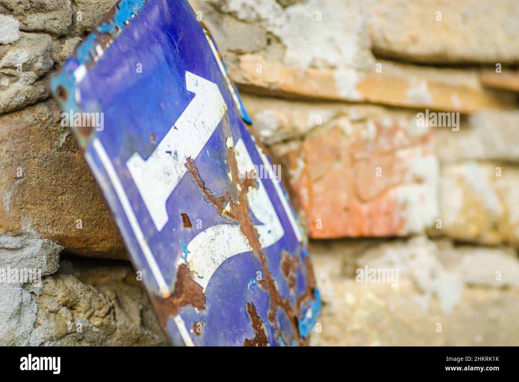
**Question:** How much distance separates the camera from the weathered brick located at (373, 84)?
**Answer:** about 41.1 cm

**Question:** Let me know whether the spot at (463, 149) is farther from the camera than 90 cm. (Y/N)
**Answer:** N

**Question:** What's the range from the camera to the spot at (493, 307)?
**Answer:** about 44.4 cm

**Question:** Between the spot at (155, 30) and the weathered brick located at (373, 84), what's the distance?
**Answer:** about 17.4 cm

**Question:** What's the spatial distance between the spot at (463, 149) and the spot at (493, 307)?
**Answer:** about 11.6 cm

